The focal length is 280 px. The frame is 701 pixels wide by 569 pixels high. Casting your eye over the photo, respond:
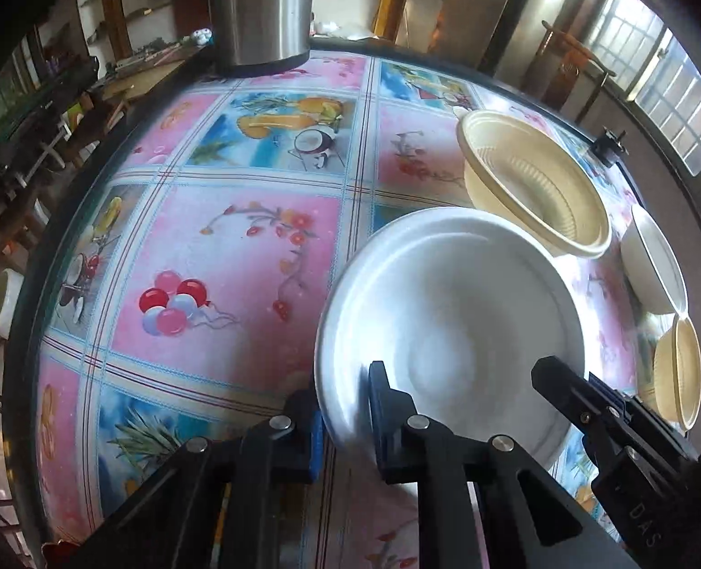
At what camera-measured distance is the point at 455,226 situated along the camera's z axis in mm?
121

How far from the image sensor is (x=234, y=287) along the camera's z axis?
14.3cm

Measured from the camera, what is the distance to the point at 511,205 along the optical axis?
0.433ft

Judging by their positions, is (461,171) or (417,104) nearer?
(461,171)

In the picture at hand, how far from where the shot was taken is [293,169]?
0.183 m

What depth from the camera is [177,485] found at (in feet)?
0.157

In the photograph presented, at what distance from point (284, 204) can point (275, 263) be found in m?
0.043

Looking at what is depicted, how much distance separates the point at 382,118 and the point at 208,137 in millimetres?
155

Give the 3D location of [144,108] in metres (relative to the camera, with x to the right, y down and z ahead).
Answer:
(-0.240, -0.212, 0.211)

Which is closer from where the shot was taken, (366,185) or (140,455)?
(140,455)

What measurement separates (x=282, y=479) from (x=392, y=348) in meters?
0.080

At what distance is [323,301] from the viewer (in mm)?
147

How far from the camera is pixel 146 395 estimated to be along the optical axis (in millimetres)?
111

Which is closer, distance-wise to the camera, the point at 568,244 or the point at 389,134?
the point at 568,244

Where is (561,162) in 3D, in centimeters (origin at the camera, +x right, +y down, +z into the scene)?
(19.1, -11.4, 18.1)

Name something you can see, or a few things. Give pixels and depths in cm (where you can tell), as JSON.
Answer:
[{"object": "white bowl", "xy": [452, 326], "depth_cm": 13.8}, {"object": "ribbed cream bowl", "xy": [532, 185], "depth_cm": 20.7}, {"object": "table", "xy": [225, 271], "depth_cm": 14.6}, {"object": "steel flask", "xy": [262, 27]}]

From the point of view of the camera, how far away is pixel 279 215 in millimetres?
165

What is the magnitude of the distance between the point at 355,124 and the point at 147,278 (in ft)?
0.661
